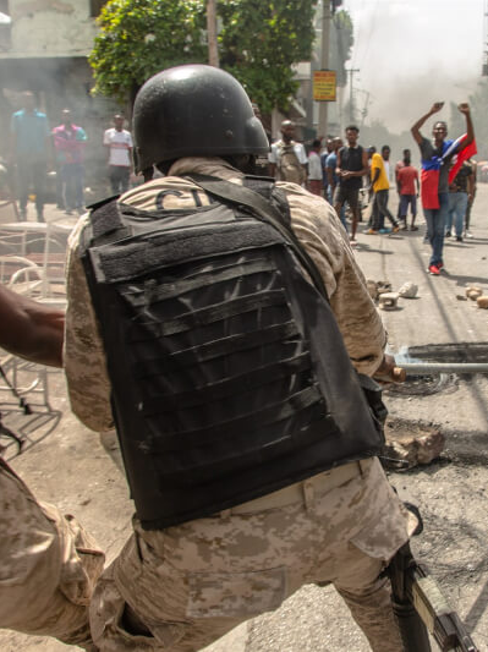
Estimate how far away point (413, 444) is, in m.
3.29
